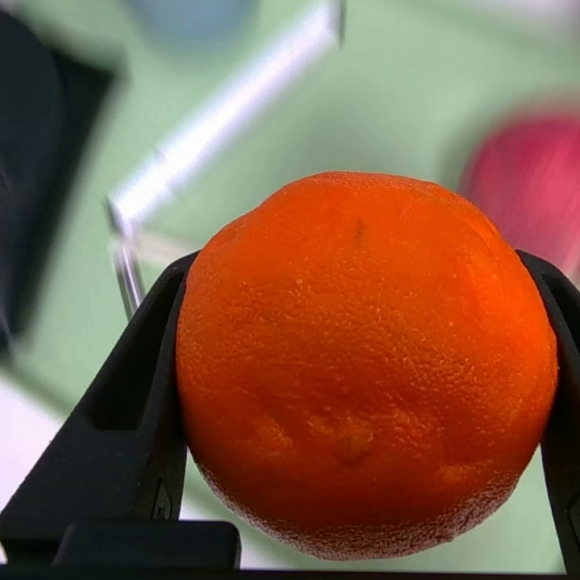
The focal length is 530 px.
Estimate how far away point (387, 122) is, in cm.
26.4
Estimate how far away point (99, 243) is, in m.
0.267
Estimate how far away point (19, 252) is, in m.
0.245
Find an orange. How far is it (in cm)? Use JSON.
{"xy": [366, 367], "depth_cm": 7.8}
